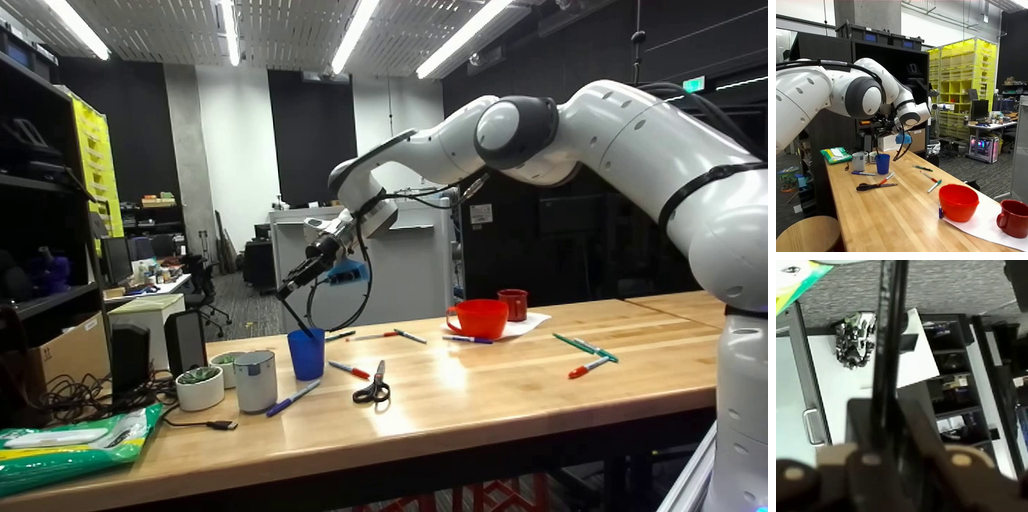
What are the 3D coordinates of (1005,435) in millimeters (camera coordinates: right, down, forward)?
(995, 488, 5706)

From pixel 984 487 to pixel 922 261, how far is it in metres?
3.994

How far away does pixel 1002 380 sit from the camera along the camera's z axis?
581.7 centimetres

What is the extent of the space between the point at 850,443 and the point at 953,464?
0.030m

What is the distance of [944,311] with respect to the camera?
5.460 metres

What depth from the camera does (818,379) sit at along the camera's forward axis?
4.668 meters

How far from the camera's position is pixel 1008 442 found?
5.681 metres

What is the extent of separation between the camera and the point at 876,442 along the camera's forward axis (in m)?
0.140

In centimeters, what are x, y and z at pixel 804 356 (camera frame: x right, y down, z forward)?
(-81.7, -24.6, 443.6)

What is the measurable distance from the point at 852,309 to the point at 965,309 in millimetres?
1287

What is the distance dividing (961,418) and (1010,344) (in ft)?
3.387

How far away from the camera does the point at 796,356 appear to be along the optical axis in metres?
4.451

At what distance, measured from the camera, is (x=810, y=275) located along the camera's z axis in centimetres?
49.4

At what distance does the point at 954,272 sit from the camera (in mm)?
4410

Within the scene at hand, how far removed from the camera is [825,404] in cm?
463.0

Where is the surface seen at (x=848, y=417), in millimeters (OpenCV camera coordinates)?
(-16, 9, 161)

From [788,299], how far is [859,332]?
4416 millimetres
